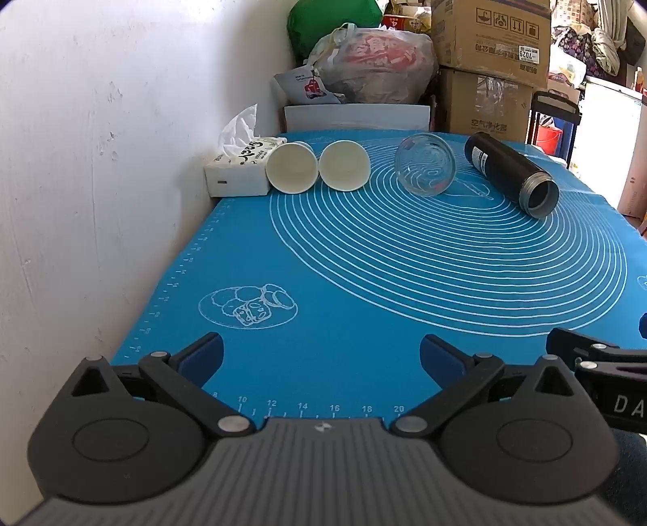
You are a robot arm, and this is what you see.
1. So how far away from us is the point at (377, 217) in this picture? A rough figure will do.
34 cm
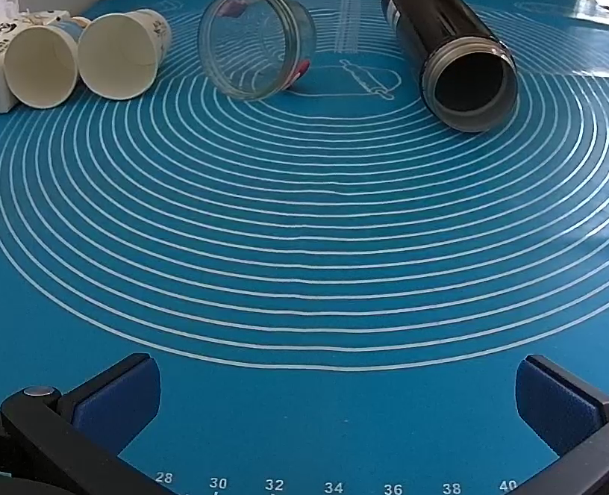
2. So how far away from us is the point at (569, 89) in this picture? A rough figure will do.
40 cm
